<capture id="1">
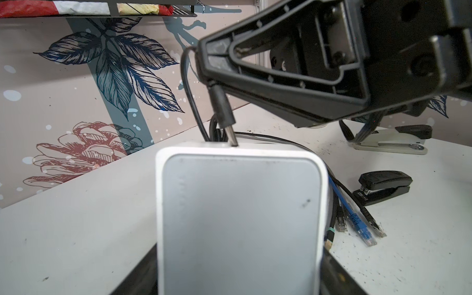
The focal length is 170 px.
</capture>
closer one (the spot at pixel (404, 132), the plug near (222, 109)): plug near (222, 109)
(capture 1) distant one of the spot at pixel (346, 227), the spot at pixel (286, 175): spot at pixel (346, 227)
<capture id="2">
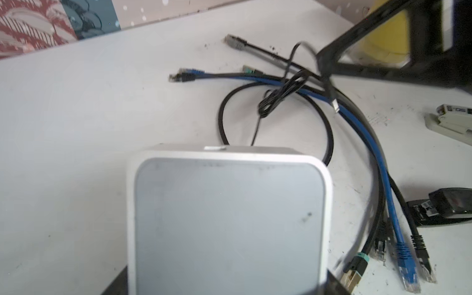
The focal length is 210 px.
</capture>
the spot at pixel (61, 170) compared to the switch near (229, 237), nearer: switch near (229, 237)
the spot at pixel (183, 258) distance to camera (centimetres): 7.0
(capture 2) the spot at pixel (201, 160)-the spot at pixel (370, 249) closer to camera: spot at pixel (201, 160)
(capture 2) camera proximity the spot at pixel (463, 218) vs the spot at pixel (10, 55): spot at pixel (463, 218)
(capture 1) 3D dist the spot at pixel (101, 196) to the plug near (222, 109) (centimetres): 44.5
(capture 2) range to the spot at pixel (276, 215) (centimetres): 7.2
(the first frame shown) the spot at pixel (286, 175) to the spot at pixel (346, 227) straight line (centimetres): 27.3
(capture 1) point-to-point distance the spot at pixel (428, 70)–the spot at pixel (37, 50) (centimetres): 63.1
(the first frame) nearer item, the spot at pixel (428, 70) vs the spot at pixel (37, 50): spot at pixel (428, 70)
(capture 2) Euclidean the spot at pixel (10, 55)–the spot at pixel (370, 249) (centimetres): 62.9
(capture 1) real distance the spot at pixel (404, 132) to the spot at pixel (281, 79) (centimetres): 50.6
